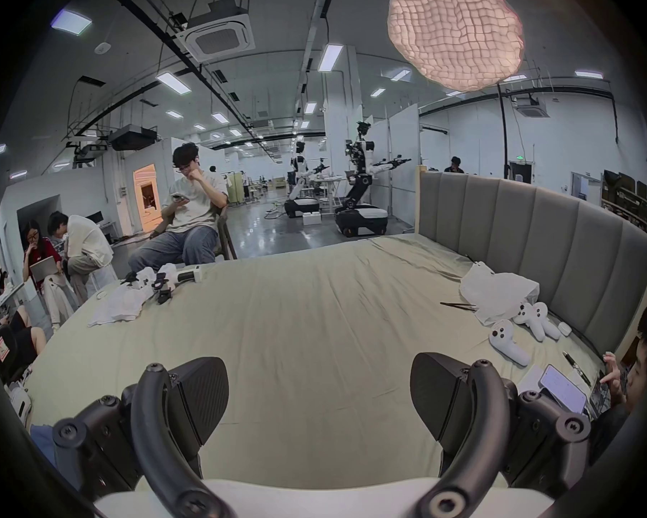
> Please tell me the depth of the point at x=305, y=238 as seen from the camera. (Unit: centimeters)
283cm
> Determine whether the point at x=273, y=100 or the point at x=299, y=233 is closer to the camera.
the point at x=299, y=233
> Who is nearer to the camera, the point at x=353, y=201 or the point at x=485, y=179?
the point at x=485, y=179
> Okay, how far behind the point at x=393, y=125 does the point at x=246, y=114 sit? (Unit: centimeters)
332cm
